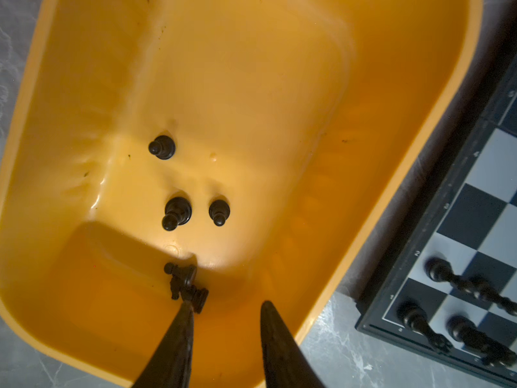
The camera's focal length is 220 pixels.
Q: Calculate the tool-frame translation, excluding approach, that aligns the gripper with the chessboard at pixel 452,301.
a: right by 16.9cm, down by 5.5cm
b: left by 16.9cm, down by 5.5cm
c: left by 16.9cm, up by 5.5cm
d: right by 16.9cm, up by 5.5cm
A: a
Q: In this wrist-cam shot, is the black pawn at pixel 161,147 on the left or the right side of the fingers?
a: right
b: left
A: b
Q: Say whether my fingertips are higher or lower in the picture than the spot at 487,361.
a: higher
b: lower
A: a
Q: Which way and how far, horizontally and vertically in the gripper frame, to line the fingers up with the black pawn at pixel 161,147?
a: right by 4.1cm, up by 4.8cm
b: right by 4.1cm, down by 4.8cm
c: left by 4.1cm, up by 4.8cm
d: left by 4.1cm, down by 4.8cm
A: c
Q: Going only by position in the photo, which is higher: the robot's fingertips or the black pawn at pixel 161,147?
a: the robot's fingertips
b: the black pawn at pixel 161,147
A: b
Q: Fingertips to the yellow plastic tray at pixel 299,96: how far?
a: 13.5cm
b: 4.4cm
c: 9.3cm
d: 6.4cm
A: a
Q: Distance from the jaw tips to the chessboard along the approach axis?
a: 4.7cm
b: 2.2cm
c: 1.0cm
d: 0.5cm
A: a
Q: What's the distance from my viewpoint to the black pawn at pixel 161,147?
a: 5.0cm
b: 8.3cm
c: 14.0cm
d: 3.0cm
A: c
